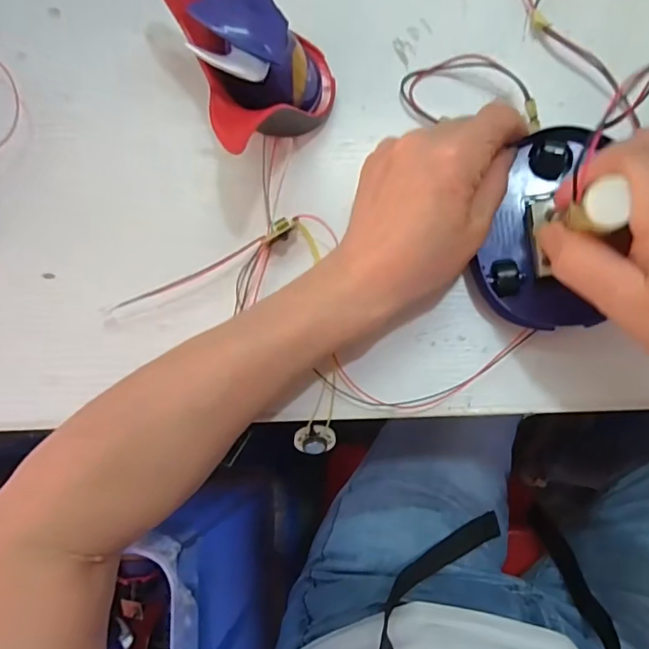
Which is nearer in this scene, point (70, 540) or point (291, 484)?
point (70, 540)

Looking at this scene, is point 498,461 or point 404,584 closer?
point 404,584

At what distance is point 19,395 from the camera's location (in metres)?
0.357

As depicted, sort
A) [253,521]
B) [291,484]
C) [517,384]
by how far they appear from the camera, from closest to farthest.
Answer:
[517,384] < [253,521] < [291,484]

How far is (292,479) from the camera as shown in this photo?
667mm

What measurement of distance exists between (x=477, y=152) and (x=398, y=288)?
0.073 m

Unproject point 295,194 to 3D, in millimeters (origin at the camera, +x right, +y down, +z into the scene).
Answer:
(-15, -78, 332)

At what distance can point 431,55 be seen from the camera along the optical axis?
332 millimetres

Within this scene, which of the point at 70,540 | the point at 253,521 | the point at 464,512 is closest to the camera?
the point at 70,540

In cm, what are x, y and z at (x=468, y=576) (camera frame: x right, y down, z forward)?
(12.5, 21.8, 41.2)

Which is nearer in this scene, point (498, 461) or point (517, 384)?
point (517, 384)

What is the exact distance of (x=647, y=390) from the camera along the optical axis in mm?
273

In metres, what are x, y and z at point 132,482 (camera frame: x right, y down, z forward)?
(-0.086, 0.073, 0.242)

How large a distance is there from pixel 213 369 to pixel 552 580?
410 millimetres

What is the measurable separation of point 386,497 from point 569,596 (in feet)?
0.651

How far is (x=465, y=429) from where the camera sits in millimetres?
465

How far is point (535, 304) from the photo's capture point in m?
0.293

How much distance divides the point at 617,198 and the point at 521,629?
0.976ft

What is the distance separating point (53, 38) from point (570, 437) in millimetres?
835

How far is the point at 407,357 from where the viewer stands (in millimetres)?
309

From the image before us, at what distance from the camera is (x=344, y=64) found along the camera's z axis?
1.097 feet

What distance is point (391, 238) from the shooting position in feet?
0.822

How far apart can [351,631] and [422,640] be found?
0.229 ft
